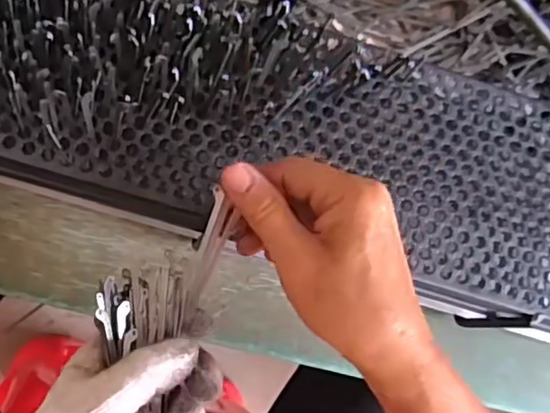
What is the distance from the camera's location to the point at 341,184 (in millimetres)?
301

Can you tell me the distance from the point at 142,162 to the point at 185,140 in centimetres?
3.1

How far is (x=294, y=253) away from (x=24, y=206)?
0.228 metres

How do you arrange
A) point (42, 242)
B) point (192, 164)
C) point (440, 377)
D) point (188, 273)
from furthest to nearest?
point (42, 242) > point (192, 164) > point (188, 273) > point (440, 377)

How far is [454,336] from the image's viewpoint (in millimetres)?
495

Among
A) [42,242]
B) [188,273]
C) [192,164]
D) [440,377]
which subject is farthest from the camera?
[42,242]

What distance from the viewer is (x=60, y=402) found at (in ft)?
0.976

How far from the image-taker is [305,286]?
0.293m

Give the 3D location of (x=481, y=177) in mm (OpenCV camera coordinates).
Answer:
(133, -17, 436)

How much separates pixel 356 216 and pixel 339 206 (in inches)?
0.43

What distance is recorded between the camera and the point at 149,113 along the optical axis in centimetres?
37.4

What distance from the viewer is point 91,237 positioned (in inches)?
17.08

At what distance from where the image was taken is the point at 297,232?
29.9cm

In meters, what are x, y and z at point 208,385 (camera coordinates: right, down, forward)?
(-0.035, 0.094, 0.312)

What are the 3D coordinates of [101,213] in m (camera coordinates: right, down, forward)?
(-0.128, 0.005, 0.439)

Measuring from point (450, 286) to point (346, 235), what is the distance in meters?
0.154

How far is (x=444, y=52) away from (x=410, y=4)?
4.9 centimetres

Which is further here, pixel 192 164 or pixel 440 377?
pixel 192 164

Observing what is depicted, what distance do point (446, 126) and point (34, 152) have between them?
0.265 metres

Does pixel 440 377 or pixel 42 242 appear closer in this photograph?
pixel 440 377

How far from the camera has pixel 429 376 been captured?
0.946 feet

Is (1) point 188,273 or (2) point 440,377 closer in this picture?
(2) point 440,377

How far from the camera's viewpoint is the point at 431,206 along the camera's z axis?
416 mm
